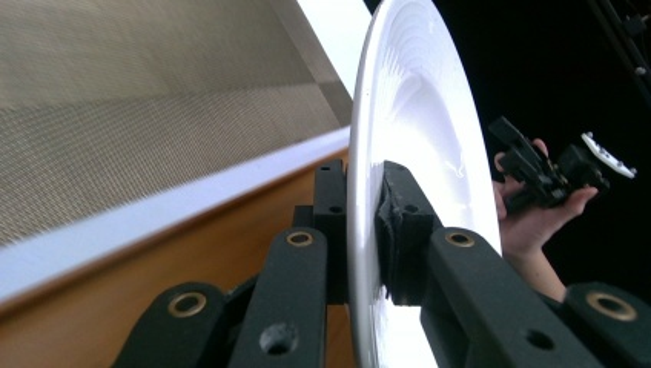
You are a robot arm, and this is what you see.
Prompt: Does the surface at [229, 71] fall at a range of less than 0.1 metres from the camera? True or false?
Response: False

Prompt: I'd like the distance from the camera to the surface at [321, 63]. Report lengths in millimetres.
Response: Its depth is about 344 millimetres.

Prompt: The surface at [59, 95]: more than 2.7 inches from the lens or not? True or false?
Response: True

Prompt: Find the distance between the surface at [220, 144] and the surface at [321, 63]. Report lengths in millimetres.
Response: Around 185 millimetres.

